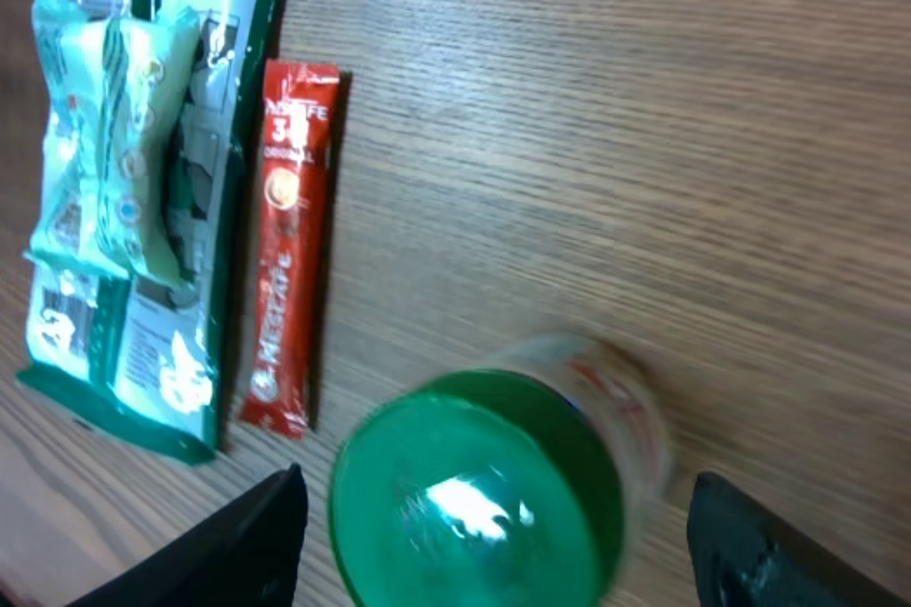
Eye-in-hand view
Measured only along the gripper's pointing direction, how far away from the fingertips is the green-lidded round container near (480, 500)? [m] 0.011 metres
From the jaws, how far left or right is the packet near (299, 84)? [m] 0.079 metres to the left
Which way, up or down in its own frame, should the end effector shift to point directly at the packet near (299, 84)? up
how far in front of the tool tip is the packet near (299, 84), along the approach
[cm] 16.3 centimetres
